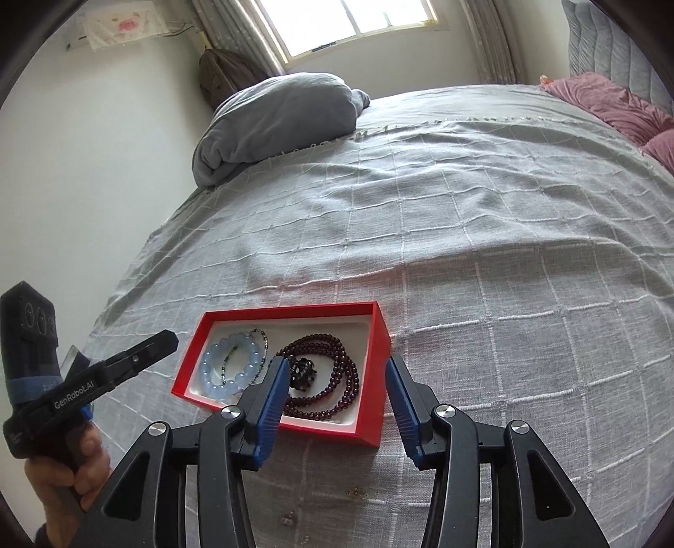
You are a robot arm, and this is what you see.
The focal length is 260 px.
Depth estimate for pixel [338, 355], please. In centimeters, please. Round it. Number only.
18
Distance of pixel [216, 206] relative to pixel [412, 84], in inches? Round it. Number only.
79
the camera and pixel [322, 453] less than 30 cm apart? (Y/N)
Y
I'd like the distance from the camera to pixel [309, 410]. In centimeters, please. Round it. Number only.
16
